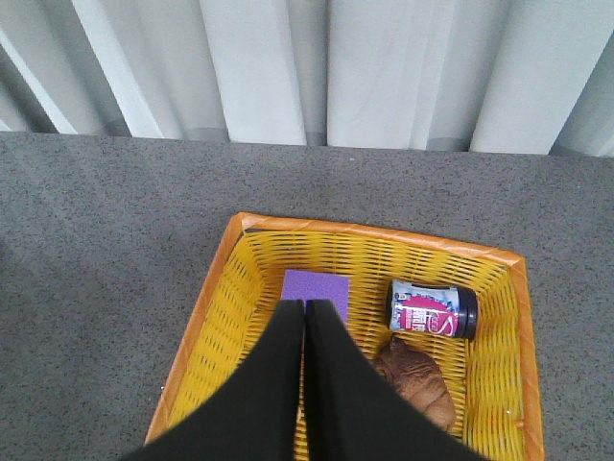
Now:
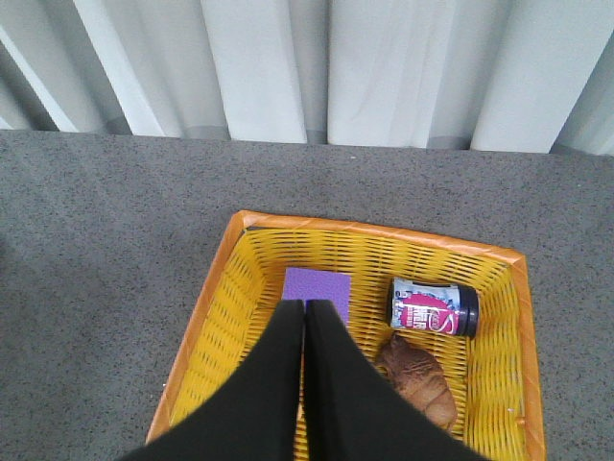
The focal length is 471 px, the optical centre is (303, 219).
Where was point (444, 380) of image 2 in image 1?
[443, 383]
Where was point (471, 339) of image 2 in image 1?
[470, 341]
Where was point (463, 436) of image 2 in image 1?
[462, 438]
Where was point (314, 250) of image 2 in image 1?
[313, 252]
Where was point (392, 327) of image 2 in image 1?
[391, 329]
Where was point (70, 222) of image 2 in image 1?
[69, 224]
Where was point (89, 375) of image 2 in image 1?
[88, 377]
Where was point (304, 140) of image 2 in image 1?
[303, 142]
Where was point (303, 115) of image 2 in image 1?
[302, 117]
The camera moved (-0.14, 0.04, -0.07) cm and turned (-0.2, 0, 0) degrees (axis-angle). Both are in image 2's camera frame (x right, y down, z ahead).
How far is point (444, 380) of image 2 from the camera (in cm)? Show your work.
Match in image 1: (443, 383)
Lens distortion: small
With the camera's turn undone = (443, 383) rotated by (0.2, 0, 0) degrees = (443, 381)
Disparity in x = 443 - 444 = -1 px, too small to triangulate
Depth: about 41.2 cm
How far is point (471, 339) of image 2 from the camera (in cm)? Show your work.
Match in image 1: (470, 341)
Lens distortion: small
With the camera's turn undone = (470, 341) rotated by (0.2, 0, 0) degrees = (470, 339)
Disparity in x = 470 - 471 = -1 px, too small to triangulate
Depth: about 43.7 cm
